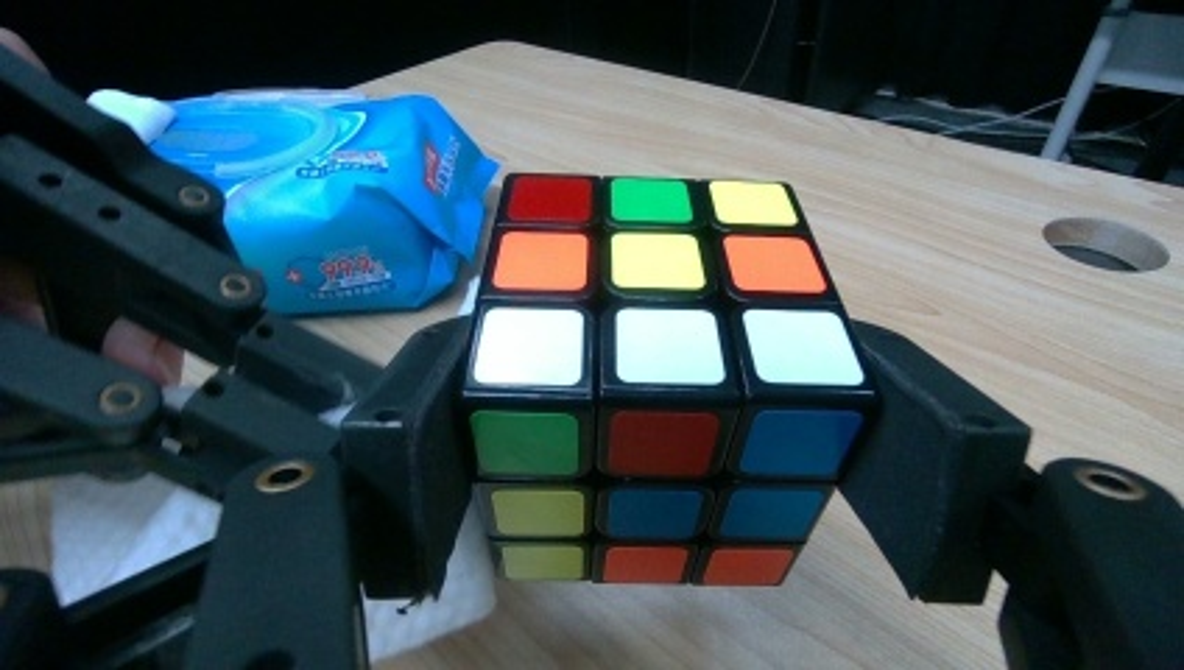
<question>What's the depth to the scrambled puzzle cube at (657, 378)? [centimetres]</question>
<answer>It's 7 centimetres away.</answer>
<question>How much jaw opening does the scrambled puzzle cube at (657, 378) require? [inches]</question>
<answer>Approximately 2 inches.</answer>
